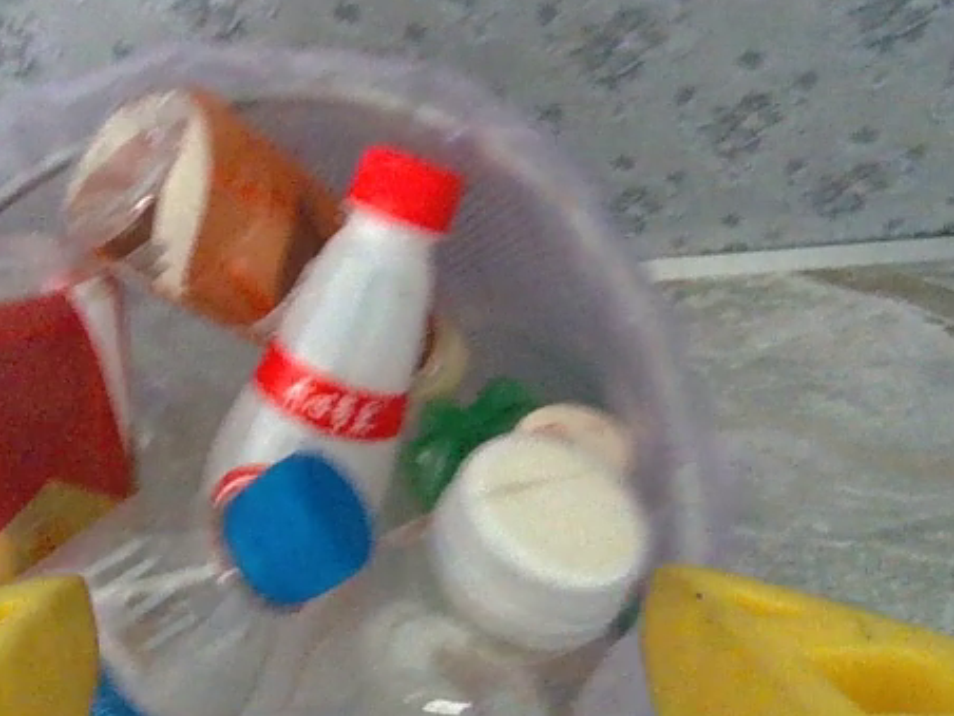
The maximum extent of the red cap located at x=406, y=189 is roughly 3cm.
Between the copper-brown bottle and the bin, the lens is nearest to the bin.
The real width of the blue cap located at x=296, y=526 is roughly 3cm.
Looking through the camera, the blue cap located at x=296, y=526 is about 18cm away.
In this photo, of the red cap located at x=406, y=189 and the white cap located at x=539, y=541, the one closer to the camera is the white cap.
